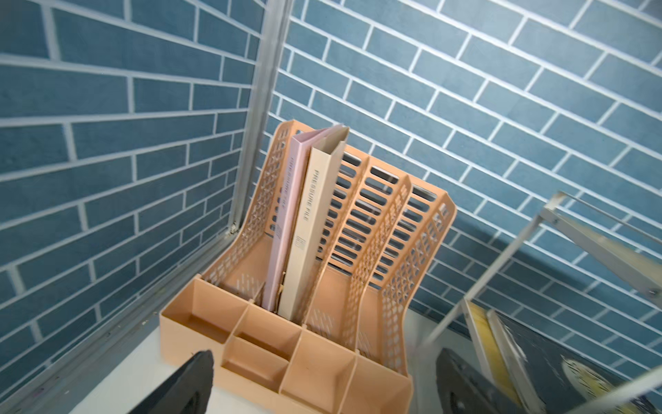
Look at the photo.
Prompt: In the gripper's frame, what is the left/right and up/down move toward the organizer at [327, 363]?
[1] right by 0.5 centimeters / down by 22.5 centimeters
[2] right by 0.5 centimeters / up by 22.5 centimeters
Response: [1]

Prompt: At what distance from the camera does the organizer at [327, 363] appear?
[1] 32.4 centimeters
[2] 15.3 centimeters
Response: [1]

